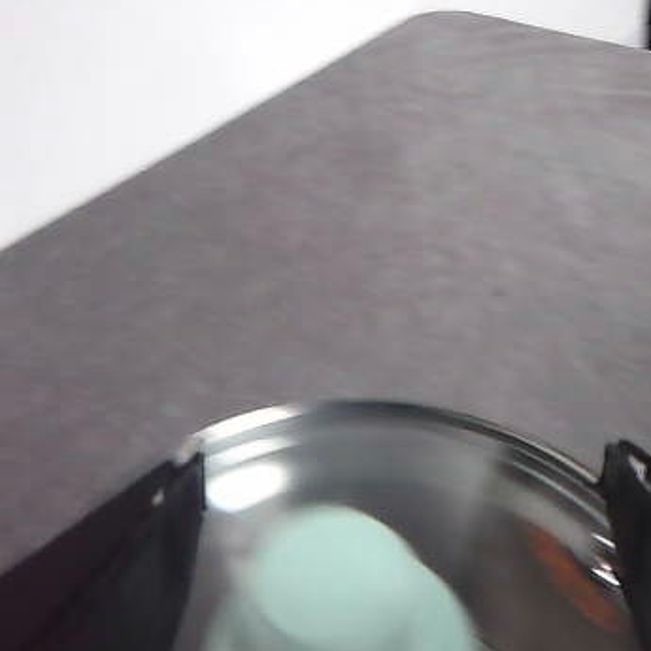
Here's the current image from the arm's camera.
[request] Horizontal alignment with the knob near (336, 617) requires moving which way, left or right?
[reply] left
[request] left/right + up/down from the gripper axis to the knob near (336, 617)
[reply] left by 0.5 inches, down by 1.4 inches
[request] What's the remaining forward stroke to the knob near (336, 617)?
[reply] about 0.4 inches
